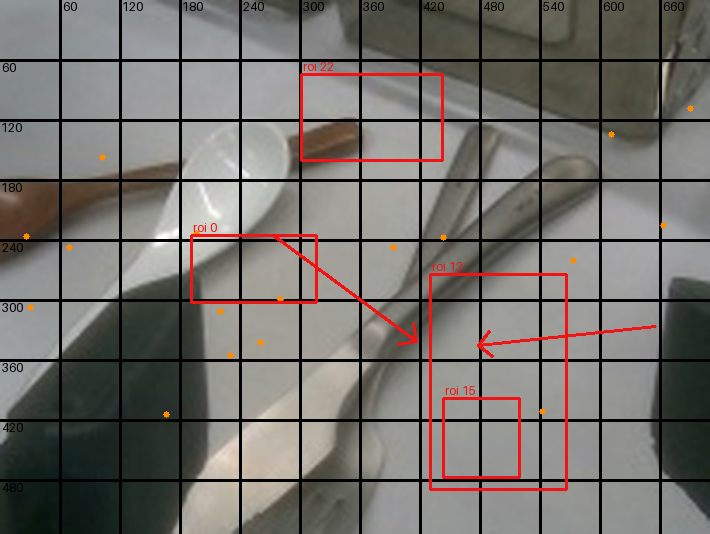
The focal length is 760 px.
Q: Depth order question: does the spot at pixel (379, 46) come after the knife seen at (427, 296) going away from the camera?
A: yep
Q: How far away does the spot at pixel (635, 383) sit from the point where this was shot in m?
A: 0.213
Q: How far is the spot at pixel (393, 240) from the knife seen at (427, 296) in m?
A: 0.035
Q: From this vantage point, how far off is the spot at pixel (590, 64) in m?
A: 0.260
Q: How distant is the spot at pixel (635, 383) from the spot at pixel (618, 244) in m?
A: 0.053
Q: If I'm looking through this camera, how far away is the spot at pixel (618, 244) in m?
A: 0.246
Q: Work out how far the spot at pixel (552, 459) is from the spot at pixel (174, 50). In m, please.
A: 0.261
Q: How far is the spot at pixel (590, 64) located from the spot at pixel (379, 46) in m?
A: 0.102
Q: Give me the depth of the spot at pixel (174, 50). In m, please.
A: 0.360
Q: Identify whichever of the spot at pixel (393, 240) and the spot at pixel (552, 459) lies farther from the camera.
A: spot at pixel (393, 240)
